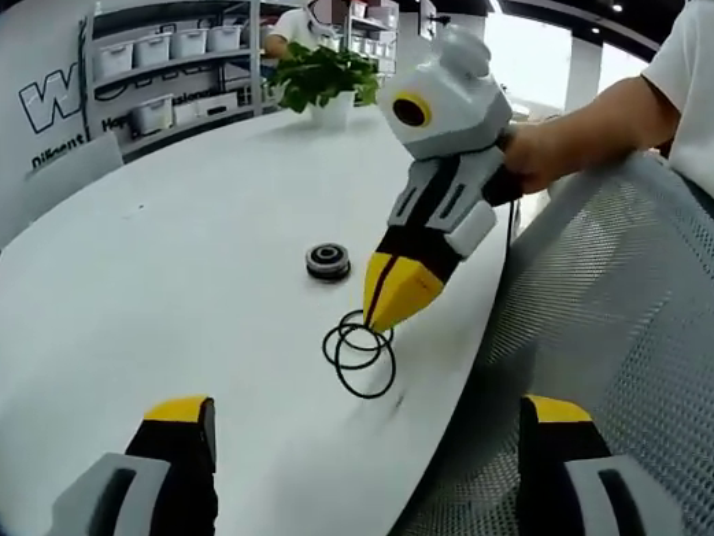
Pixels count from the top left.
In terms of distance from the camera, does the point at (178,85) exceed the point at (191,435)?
yep
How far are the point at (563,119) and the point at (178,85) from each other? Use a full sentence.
Going straight from the point at (563,119) to the point at (178,85) covers 296.9 cm.
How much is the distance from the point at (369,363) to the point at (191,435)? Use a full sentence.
The distance separating the point at (369,363) and the point at (191,435) is roughly 14.7 cm.
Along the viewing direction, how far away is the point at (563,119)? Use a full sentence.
Measured from the camera, the point at (563,119) is 18.3 cm away.
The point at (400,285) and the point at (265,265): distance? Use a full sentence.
distance from the point at (400,285) to the point at (265,265) is roughly 18.3 cm
